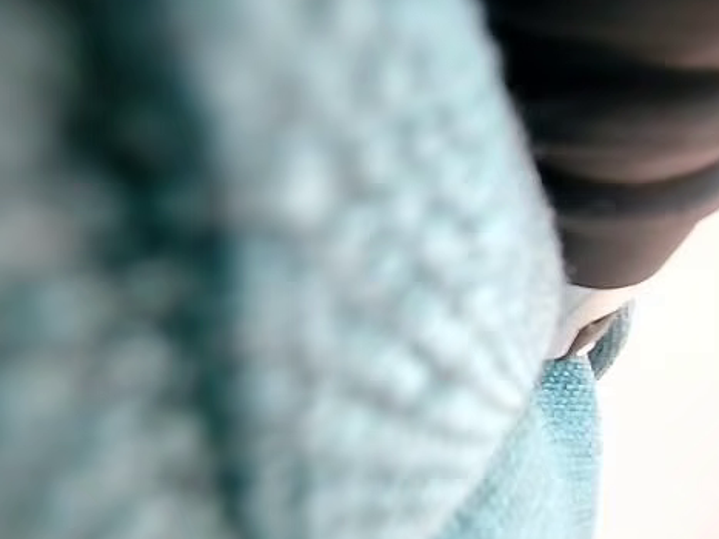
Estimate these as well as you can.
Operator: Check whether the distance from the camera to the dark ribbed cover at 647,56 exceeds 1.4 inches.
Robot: Yes.
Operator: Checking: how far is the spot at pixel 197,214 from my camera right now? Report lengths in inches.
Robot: Around 2.9 inches.
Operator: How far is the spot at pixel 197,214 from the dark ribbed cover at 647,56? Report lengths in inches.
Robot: Around 2.5 inches.
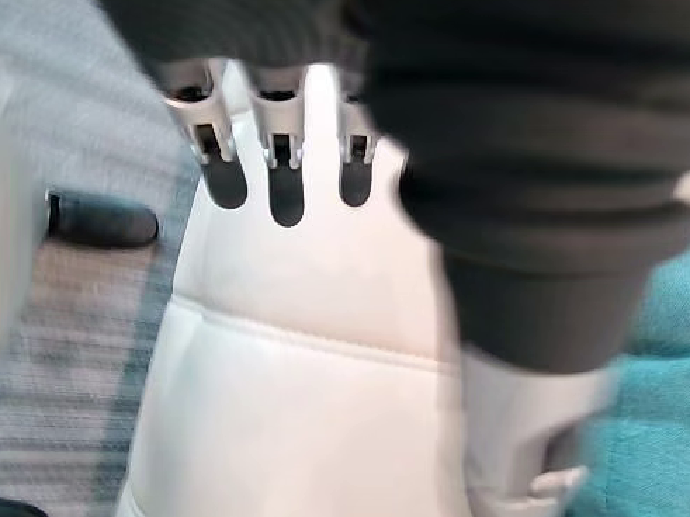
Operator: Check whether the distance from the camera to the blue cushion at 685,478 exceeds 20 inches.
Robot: No.
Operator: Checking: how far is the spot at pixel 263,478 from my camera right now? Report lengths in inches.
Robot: Around 9.4 inches.
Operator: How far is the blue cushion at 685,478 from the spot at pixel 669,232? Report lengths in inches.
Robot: Around 12.2 inches.
